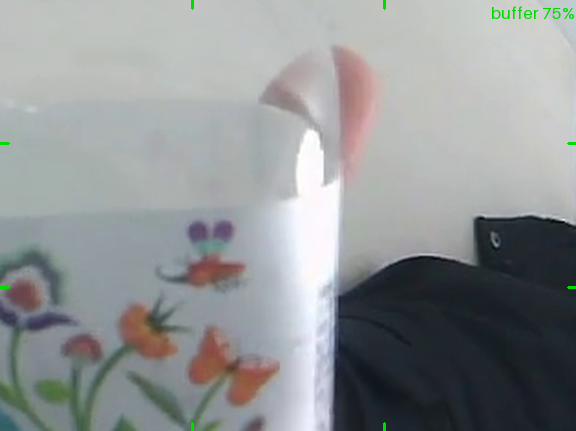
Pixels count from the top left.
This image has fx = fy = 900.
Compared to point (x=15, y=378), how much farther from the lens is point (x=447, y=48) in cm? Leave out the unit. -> 41.4
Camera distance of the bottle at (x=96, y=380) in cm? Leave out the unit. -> 9.6
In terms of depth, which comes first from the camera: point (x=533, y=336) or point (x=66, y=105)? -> point (x=66, y=105)
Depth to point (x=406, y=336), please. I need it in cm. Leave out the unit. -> 33.1
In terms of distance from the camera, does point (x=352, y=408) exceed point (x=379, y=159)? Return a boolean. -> false
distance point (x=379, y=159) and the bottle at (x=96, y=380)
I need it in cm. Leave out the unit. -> 34.4
